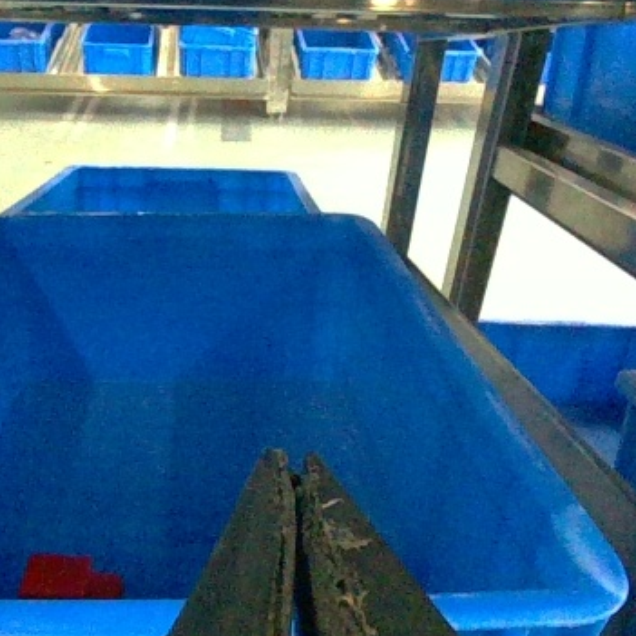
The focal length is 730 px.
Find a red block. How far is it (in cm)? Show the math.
Location: (67, 578)
Edges: (24, 577), (91, 577)
Span in the image = 91 - 24 = 67 px
Physical span ~ 3.6 cm
Distance from the camera = focal length * physical span / span in the image = 730 * 3.6 / 67 = 39.2 cm
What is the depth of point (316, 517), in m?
0.083
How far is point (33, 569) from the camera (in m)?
0.397
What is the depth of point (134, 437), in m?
0.603
